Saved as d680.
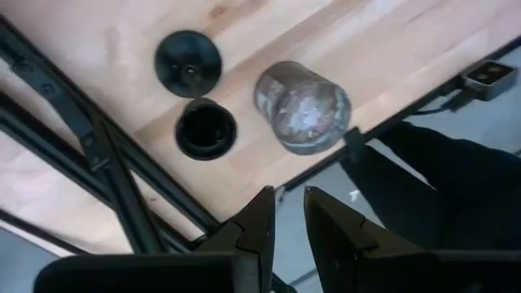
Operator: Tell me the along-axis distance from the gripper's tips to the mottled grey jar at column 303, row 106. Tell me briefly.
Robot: 0.147 meters more.
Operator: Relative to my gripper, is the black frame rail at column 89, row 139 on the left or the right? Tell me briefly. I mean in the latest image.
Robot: Going by the photo, left.
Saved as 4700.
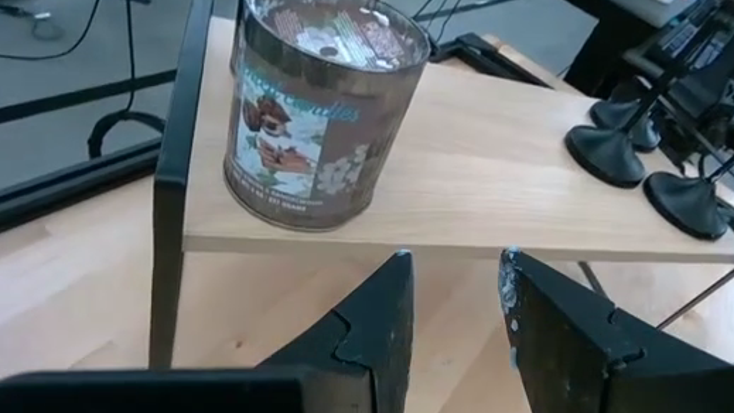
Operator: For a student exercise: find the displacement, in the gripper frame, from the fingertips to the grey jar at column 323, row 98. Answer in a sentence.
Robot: Head 0.042 meters left, 0.029 meters up and 0.069 meters forward.
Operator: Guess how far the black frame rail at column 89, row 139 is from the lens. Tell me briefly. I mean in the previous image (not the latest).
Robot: Somewhere near 0.257 meters.
